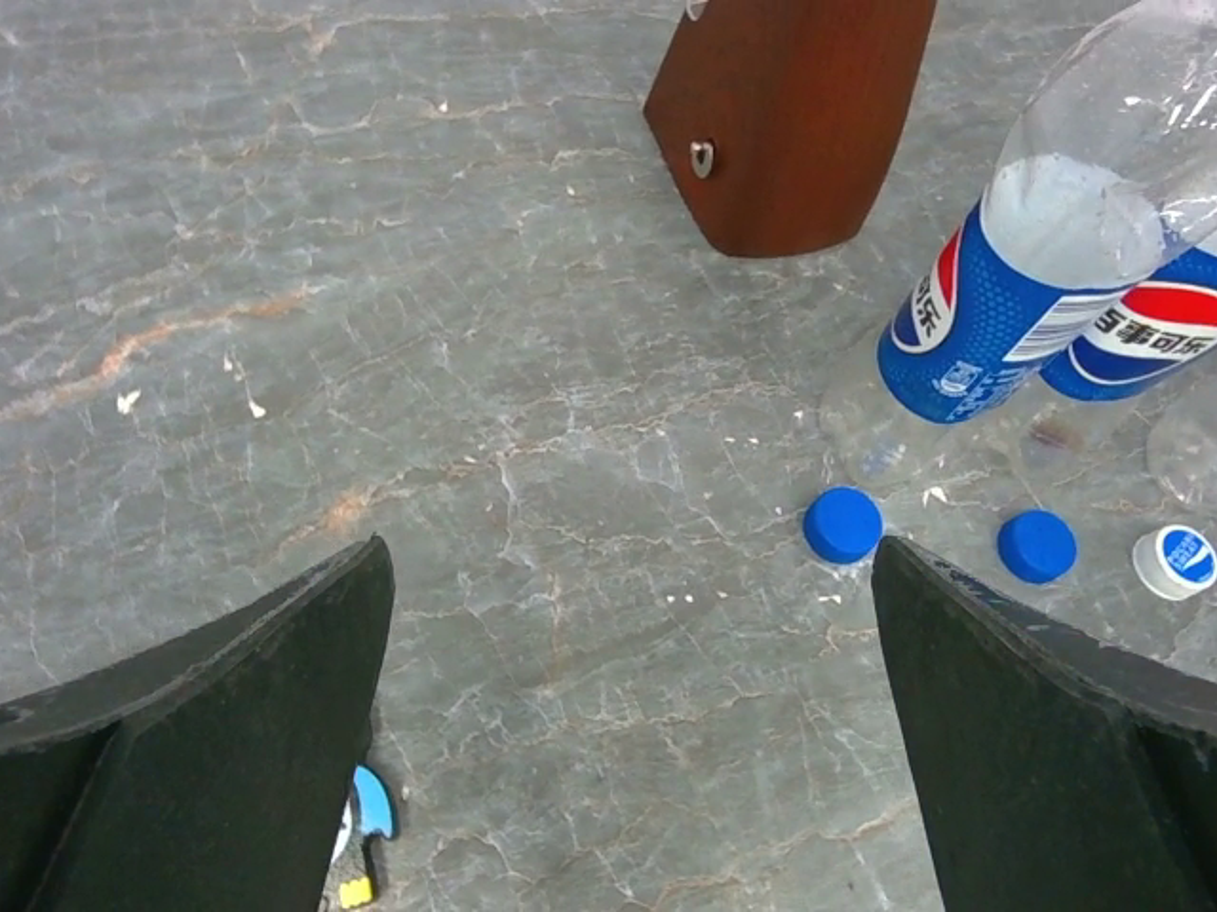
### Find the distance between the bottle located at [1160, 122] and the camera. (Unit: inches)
~7.5 in

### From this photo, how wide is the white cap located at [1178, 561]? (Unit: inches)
~1.3 in

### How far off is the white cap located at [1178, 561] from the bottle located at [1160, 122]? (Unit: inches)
~8.9 in

